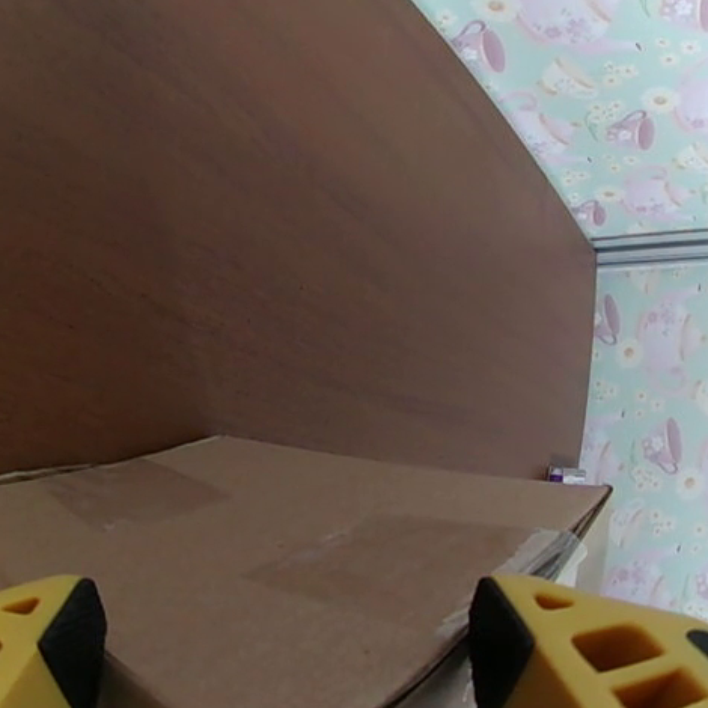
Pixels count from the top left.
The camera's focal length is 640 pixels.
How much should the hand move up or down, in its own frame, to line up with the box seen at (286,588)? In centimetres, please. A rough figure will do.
down: 2 centimetres
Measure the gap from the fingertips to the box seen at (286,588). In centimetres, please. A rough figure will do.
3 centimetres
